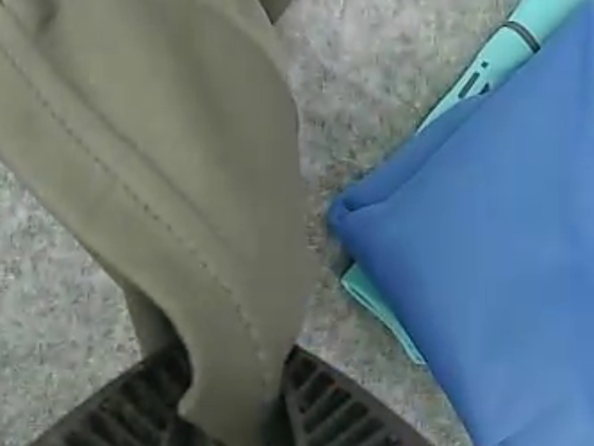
Operator: How far does the camera sit from the point at [475, 411]?
Robot: 26.3 centimeters
Operator: Order the point at [163, 425] and the point at [536, 437] by distance to the camera: which is closest?
Robot: the point at [163, 425]
Operator: At what distance from the camera does the point at [571, 127] appear?
Robot: 27.3 centimeters
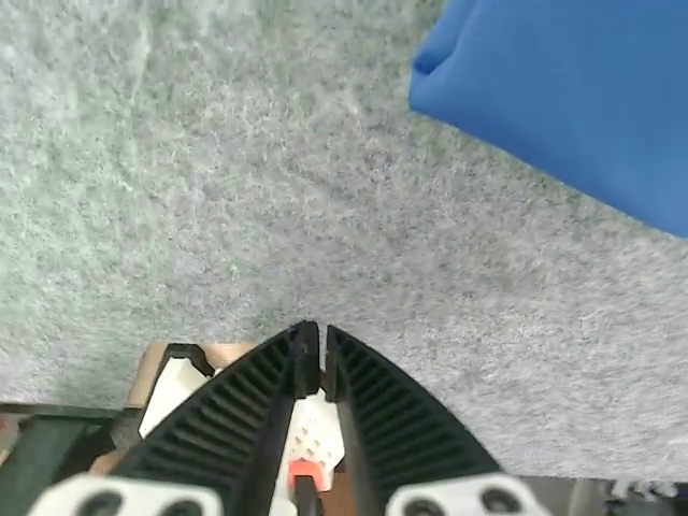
Operator: How far does the camera sit from the point at [55, 117]?
Robot: 18.0 centimeters
Operator: Order the point at [233, 61] and the point at [70, 443] by distance to the camera: which is closest?
Robot: the point at [233, 61]
Operator: At what distance from the camera does the point at [590, 195] appear?
Robot: 14.1 centimeters
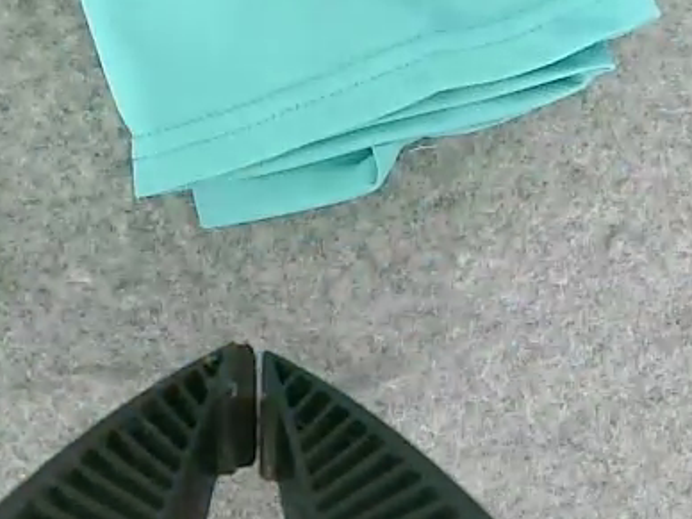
Operator: How far does the camera sit from the point at [626, 36]?
Robot: 25.1 centimeters
Operator: Order the point at [65, 154] and the point at [471, 475] by distance to the camera: which is closest?
Robot: the point at [65, 154]
Operator: At what distance from the camera does the point at [220, 393] appear?
Robot: 12.2 centimeters
